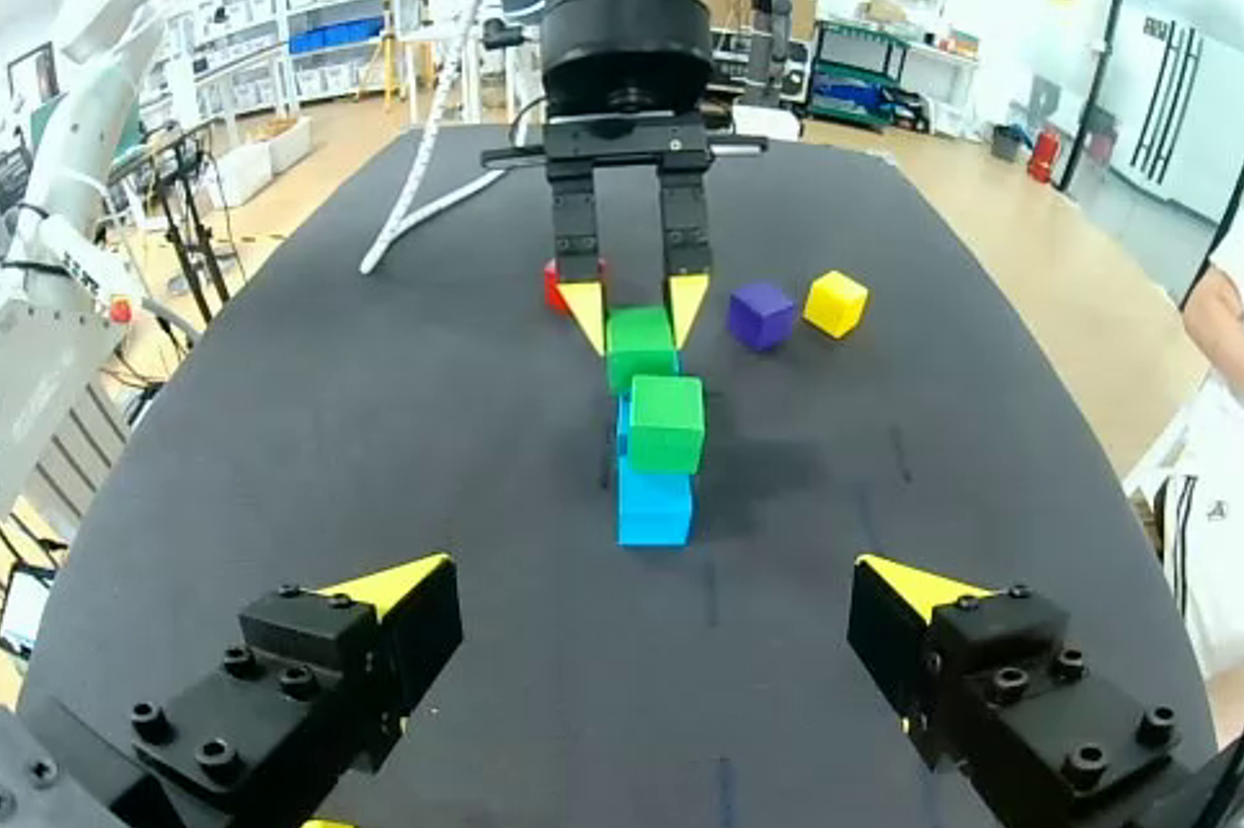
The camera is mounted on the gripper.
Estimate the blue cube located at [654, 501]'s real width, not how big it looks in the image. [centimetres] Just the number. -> 3.1
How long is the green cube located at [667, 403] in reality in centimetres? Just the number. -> 4.0
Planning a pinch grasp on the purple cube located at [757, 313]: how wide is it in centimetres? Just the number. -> 4.3
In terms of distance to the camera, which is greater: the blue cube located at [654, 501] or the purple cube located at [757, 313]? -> purple cube
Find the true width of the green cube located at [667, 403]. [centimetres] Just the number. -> 2.8
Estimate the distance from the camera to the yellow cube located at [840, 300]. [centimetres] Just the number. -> 35.3
